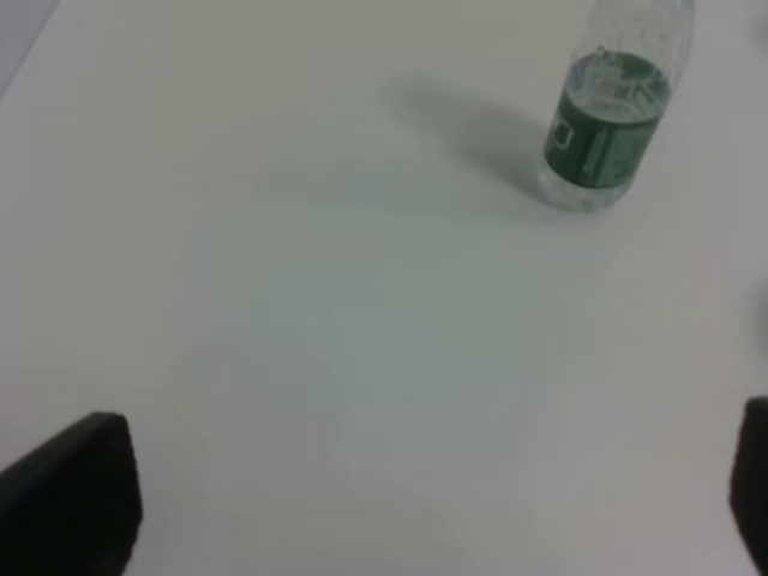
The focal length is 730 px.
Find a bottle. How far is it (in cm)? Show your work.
Position in the image: (630, 59)
Edges: (566, 78), (660, 118)
Size in the image = sqrt((660 - 566)^2 + (118 - 78)^2) = 102 px
True size ≈ 5.1 cm
Depth = focal length * true size / size in the image = 730 * 5.1 / 102 = 36.5 cm
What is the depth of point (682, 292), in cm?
39.1
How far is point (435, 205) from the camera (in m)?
0.423
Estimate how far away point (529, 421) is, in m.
0.337
